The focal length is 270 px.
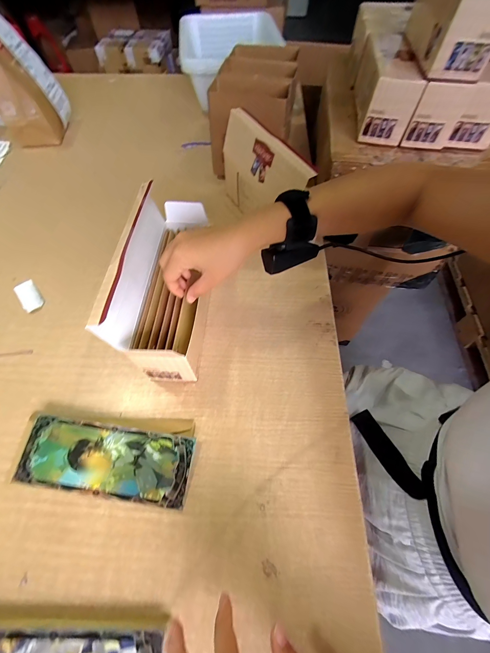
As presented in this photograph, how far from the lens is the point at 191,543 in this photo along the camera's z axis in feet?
0.973

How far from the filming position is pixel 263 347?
41.5 centimetres

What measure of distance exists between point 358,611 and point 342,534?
6.3 cm

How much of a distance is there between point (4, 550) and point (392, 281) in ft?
2.669

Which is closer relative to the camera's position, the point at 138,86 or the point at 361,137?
the point at 361,137

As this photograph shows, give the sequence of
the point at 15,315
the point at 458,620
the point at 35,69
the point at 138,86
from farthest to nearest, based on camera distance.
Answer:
the point at 138,86
the point at 35,69
the point at 15,315
the point at 458,620

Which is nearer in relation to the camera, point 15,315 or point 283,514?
point 283,514

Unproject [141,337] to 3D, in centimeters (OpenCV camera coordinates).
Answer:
(-12.7, 1.4, 33.3)

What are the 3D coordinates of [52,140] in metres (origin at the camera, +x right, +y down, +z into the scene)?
(-0.481, -0.466, 0.677)

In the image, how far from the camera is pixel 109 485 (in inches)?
12.55

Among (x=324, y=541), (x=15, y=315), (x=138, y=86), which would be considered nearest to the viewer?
(x=324, y=541)

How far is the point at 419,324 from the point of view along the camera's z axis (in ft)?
4.162

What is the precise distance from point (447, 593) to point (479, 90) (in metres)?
0.693

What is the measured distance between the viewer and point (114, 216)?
0.553 metres

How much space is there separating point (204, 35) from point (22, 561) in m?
1.220

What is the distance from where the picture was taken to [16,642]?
25.1 cm

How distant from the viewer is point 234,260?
1.003ft

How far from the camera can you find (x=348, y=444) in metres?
0.346

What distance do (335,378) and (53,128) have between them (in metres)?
0.875

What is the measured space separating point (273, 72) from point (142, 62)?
1.914 meters

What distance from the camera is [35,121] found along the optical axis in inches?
25.14

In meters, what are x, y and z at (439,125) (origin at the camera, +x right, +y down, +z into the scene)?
(0.321, -0.333, 0.447)

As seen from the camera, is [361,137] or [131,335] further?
[361,137]
